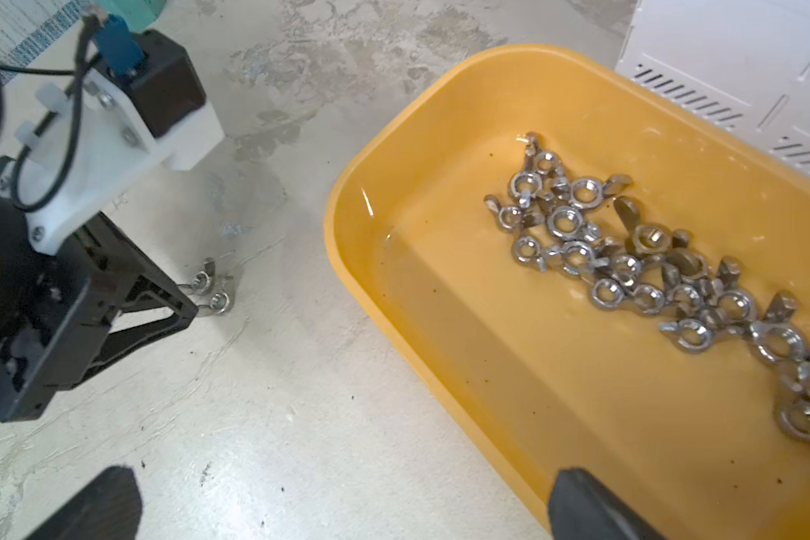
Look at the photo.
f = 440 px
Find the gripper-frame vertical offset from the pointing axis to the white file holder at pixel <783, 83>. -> It's 0.058 meters up in the gripper's frame.
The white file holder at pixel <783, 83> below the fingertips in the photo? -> No.
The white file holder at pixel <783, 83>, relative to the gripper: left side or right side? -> Pretty sure it's right.
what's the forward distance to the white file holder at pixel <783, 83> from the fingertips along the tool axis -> I'd say 0.163 meters.
